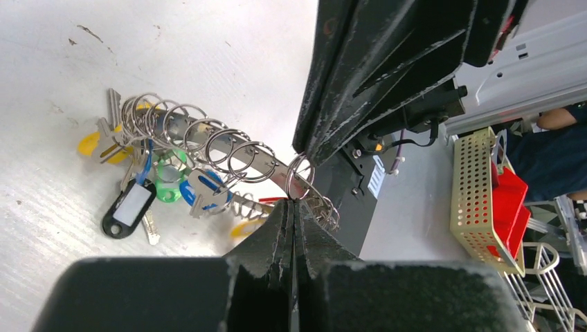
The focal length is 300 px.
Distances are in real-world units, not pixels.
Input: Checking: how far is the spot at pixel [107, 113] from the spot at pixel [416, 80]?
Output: 21.6 cm.
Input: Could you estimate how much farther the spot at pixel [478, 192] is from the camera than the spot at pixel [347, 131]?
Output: 51.5 cm.
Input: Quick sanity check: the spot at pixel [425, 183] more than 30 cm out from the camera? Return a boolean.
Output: True
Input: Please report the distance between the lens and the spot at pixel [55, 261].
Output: 18.4 cm.
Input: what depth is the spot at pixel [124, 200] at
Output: 21.4 cm.
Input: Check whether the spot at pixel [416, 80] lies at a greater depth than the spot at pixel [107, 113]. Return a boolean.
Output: False
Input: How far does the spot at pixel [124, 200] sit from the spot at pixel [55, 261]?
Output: 5.3 cm.
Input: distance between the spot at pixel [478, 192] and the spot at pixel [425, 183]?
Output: 14.5 cm.
